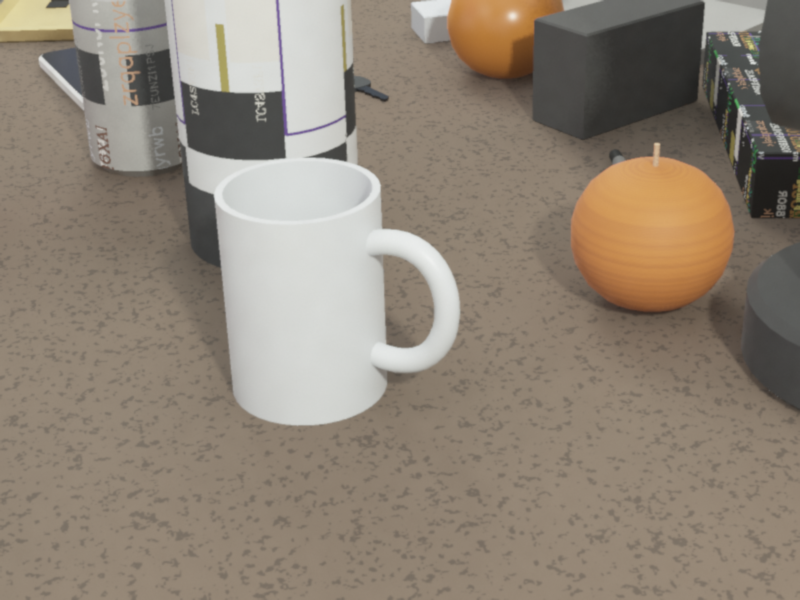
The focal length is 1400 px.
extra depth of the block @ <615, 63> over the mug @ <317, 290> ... 28.5 cm
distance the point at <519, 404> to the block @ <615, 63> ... 31.7 cm
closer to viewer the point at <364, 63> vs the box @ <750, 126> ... the box @ <750, 126>
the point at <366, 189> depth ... 56.4 cm
